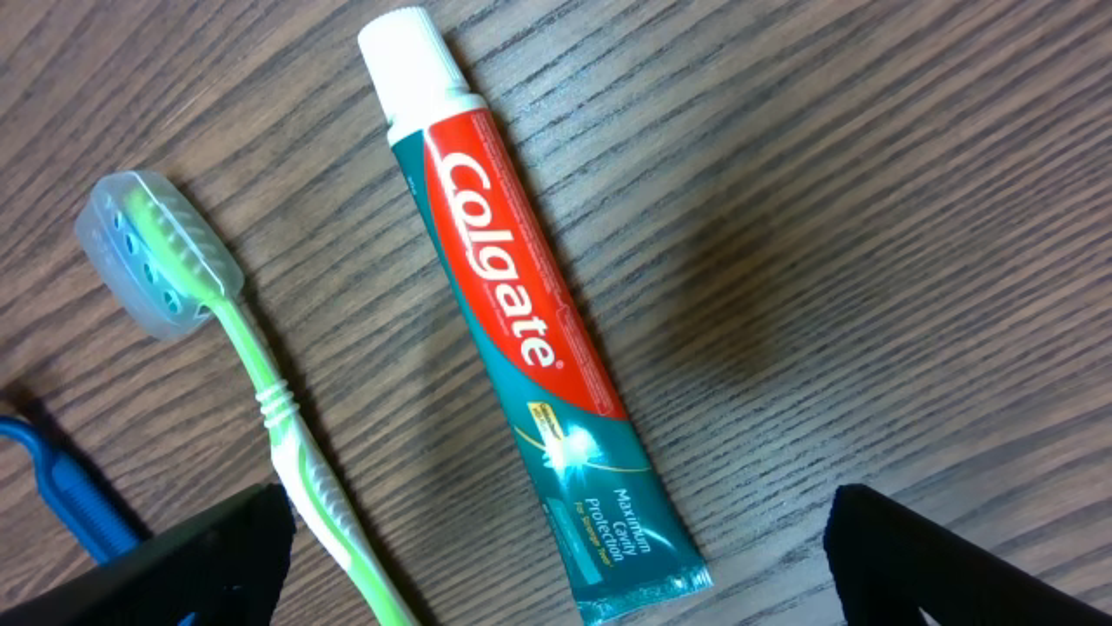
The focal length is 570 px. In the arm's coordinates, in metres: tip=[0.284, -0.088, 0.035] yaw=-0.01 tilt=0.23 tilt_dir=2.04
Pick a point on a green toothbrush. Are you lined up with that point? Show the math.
Green toothbrush: pixel (167, 268)
Spot straight below the gripper: (566, 439)
Error right in the picture ≈ -0.092 m
Error up in the picture ≈ 0.035 m
Picture right, in the arm's axes = (cos(yaw), sin(yaw)) = (cos(-0.01), sin(-0.01)) = (1.000, -0.010)
Picture up, in the arm's axes = (-sin(yaw), cos(yaw)) = (0.010, 1.000)
Move = error right × picture right + error up × picture up = -0.092 × (1.000, -0.010) + 0.035 × (0.010, 1.000) = (-0.092, 0.036) m
New position = tip + move = (0.284, -0.088) + (-0.092, 0.036) = (0.192, -0.052) m
Length of the move = √((-0.092)² + 0.036²) = 0.099 m
Lined up (within 0.02 m)? 0.099 ≥ 0.02, so no
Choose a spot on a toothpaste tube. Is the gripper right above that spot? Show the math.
Toothpaste tube: pixel (635, 566)
Spot straight below the gripper: (566, 439)
Error right in the picture ≈ 0.016 m
Error up in the picture ≈ -0.034 m
Picture right, in the arm's axes = (cos(yaw), sin(yaw)) = (cos(-0.01), sin(-0.01)) = (1.000, -0.010)
Picture up, in the arm's axes = (-sin(yaw), cos(yaw)) = (0.010, 1.000)
Move = error right × picture right + error up × picture up = 0.016 × (1.000, -0.010) + (-0.034) × (0.010, 1.000) = (0.016, -0.034) m
New position = tip + move = (0.284, -0.088) + (0.016, -0.034) = (0.300, -0.122) m
Length of the move = √(0.016² + (-0.034)²) = 0.038 m
Lined up (within 0.02 m)? 0.038 ≥ 0.02, so no
